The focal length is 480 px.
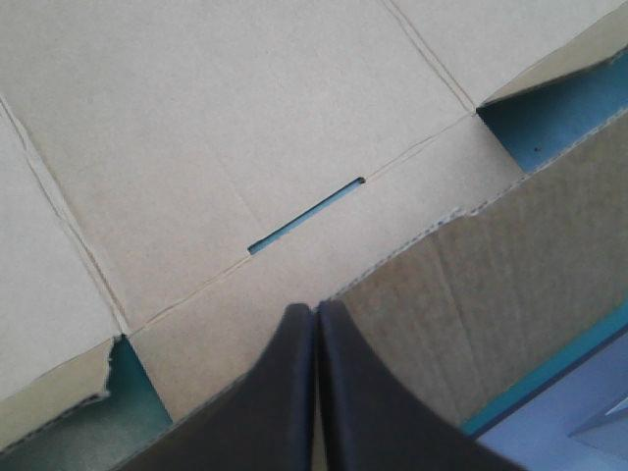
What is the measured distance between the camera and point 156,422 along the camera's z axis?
196 millimetres

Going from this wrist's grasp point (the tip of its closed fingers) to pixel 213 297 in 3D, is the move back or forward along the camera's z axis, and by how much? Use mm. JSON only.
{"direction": "forward", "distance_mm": 86}

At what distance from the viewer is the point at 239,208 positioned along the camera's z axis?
0.706ft

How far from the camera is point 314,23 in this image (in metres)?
0.235

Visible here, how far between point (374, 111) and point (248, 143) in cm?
6.0

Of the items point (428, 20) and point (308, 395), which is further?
point (428, 20)

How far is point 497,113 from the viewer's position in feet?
0.737

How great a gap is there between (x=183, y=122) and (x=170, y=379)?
0.113 m

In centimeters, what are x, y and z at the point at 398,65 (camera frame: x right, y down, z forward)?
(4.2, -6.9, 23.0)

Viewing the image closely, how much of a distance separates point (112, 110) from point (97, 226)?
0.055m

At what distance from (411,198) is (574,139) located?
80 mm

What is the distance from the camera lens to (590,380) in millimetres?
201

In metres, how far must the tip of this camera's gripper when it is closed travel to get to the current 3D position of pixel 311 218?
0.098

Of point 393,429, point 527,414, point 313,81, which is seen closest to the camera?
point 393,429

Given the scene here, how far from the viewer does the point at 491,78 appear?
229 millimetres

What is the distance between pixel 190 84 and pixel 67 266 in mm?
98

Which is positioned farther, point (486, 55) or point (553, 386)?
point (486, 55)

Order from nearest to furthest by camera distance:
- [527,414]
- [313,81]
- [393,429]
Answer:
[393,429] → [527,414] → [313,81]

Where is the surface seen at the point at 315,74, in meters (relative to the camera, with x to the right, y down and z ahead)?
(0.002, -0.065, 0.229)

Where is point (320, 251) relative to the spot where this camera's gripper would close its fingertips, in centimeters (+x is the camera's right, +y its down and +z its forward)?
(0.3, -1.4, 9.1)

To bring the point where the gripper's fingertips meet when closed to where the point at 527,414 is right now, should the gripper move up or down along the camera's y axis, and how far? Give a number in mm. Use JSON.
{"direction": "down", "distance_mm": 51}

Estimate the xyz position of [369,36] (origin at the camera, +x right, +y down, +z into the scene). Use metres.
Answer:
(0.028, -0.084, 0.233)

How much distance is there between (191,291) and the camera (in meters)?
0.207

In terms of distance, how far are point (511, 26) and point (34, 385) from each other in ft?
0.864

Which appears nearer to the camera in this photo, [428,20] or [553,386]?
[553,386]

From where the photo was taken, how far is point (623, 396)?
0.654ft

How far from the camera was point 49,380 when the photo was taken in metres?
0.194
